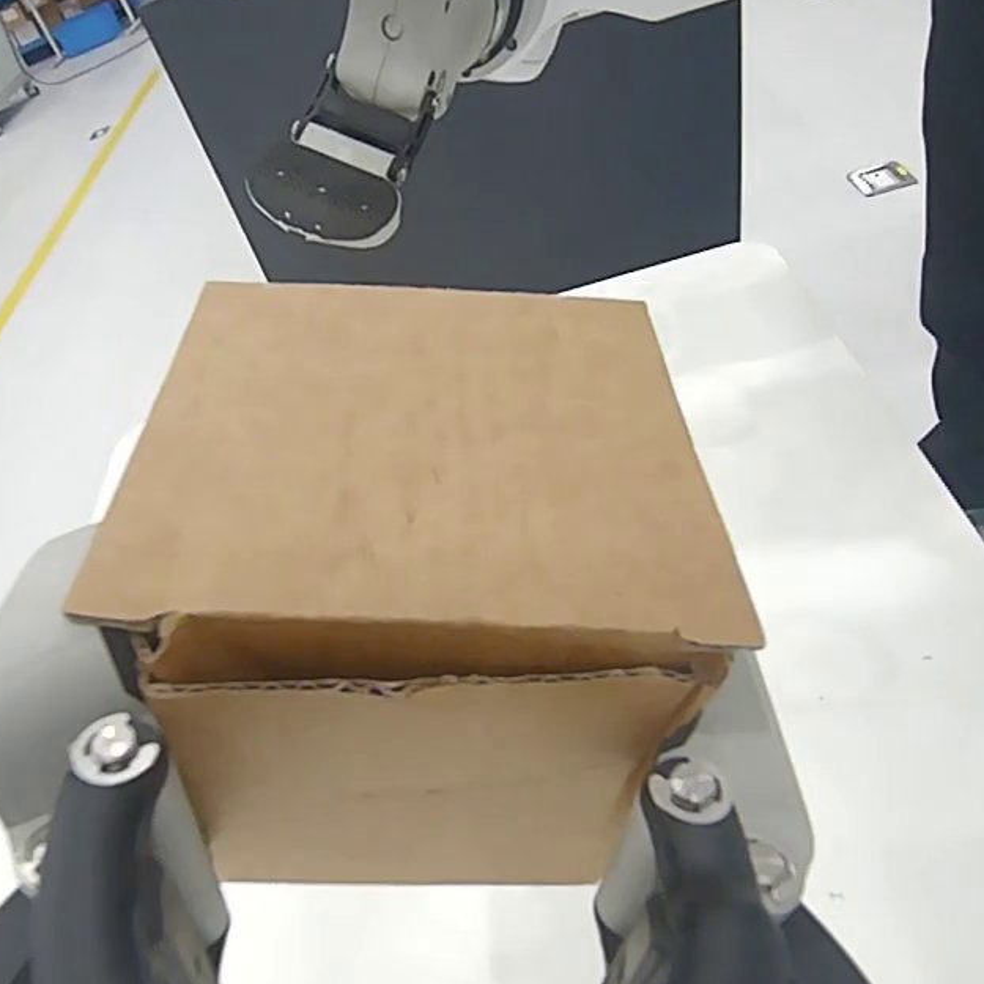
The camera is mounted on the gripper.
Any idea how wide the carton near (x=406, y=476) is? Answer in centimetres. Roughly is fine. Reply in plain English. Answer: The width across the carton near (x=406, y=476) works out to 9 cm.
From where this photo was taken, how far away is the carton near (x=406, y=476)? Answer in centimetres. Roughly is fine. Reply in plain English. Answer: In camera coordinates, the carton near (x=406, y=476) has a depth of 11 cm.
